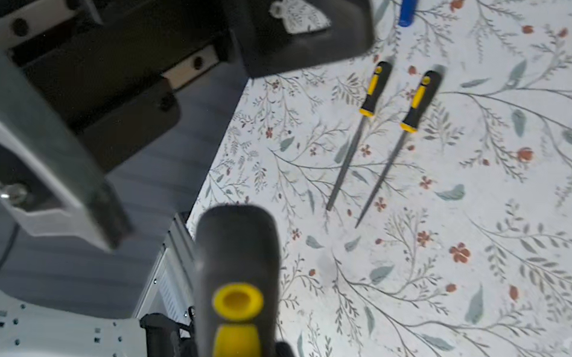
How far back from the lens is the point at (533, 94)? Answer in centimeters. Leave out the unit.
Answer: 36
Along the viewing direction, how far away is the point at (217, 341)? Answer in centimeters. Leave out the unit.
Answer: 8
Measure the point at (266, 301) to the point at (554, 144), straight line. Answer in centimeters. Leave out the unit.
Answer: 34
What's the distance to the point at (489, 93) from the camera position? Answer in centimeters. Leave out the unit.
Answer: 39
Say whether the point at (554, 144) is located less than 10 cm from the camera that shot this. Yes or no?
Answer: No
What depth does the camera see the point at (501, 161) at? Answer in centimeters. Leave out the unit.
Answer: 37
